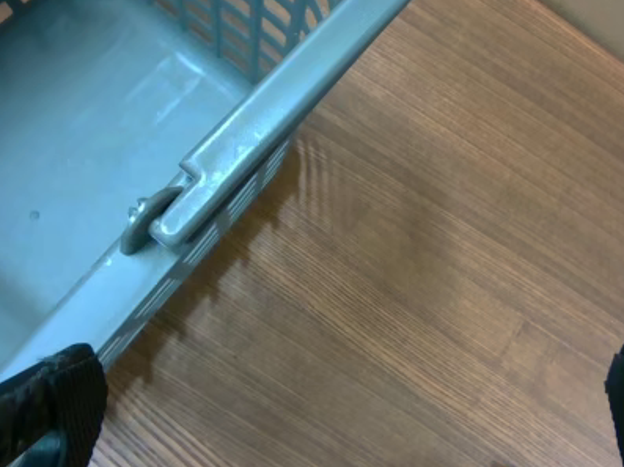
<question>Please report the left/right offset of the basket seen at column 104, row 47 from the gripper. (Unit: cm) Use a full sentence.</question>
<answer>In the left-right direction, the basket seen at column 104, row 47 is displaced from the claw by 20.4 centimetres left.</answer>
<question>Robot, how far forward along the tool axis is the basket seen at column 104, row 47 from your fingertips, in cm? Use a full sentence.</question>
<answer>Ignoring sideways offset, the basket seen at column 104, row 47 is ahead of the fingertips along the tool axis by 34.2 centimetres.</answer>
